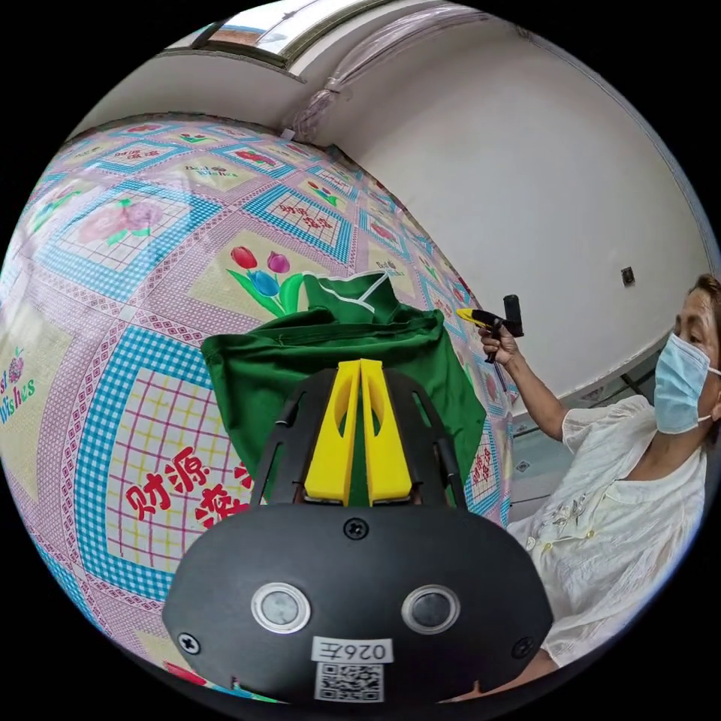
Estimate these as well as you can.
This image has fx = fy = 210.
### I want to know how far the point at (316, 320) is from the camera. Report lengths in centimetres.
31.6

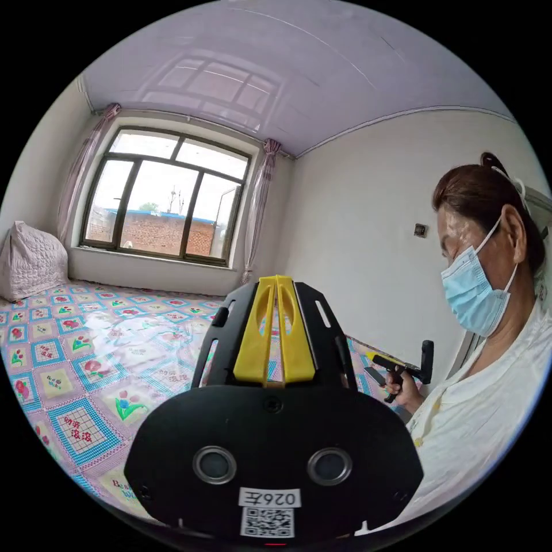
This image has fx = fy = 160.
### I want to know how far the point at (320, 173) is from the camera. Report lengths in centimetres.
200.4

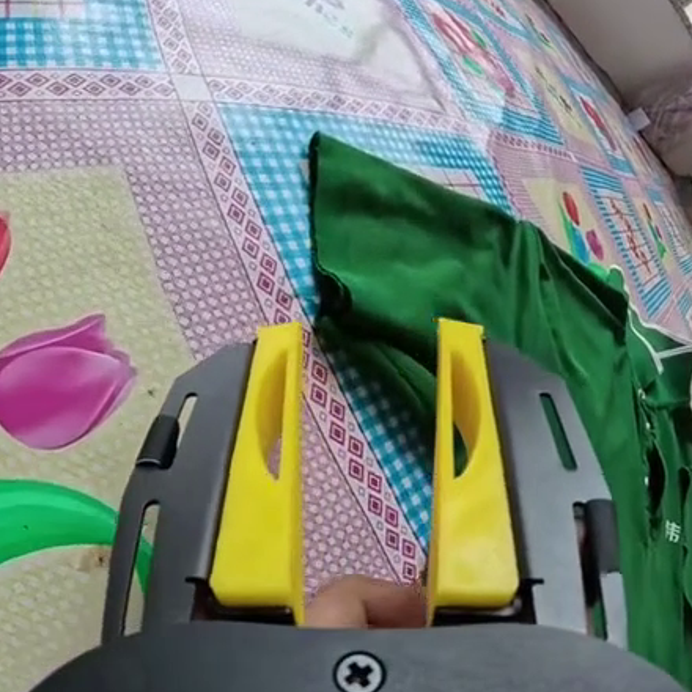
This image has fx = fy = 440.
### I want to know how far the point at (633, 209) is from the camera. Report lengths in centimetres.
80.7

